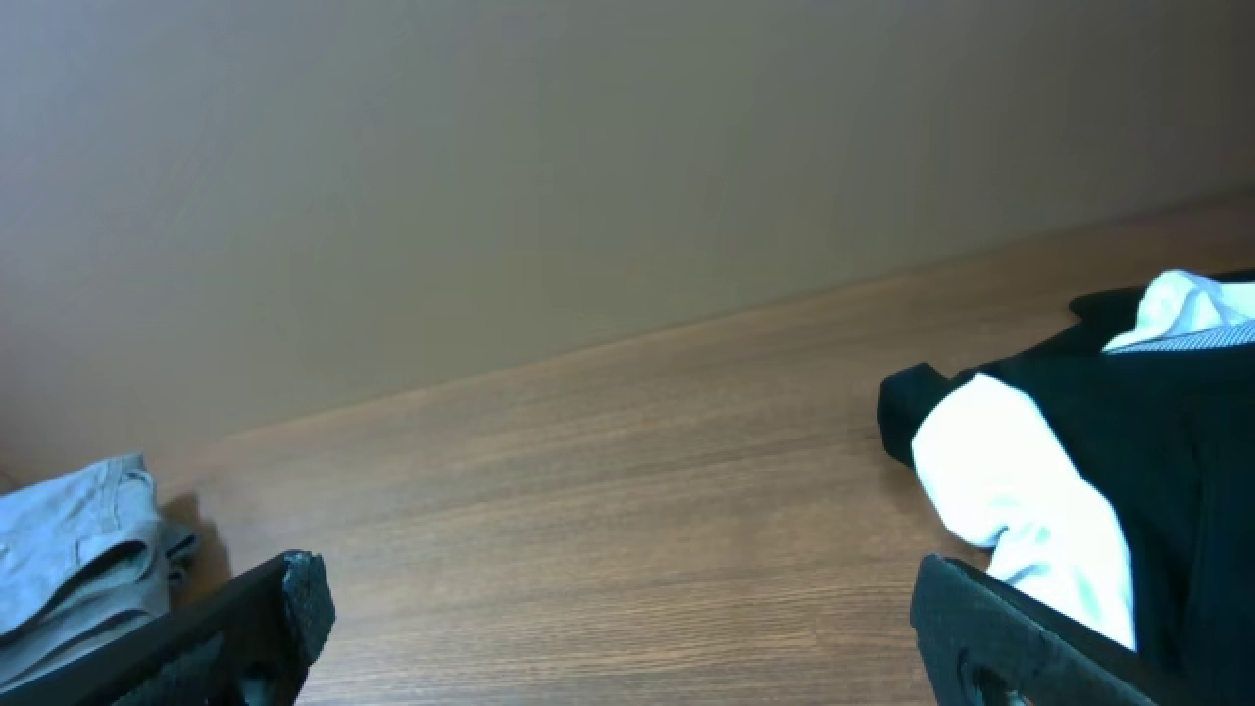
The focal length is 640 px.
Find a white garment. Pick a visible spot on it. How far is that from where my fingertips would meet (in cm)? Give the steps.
Where the fingertips would meet: at (619, 585), depth ≈ 9.5 cm
White garment: at (1016, 503), depth ≈ 27.5 cm
Ahead = object depth - fingertip depth = 27.5 - 9.5 = 18.0 cm
Right of the fingertips ≈ 17.2 cm
Down from the fingertips ≈ 3.1 cm
Straight-line distance = √(ahead² + right² + down²) = √(18.0² + 17.2² + 3.1²) = 25.1 cm
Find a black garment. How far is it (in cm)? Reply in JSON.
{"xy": [1148, 412], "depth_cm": 30.9}
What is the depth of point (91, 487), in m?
0.53
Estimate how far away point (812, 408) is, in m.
0.44
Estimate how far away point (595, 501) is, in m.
0.43
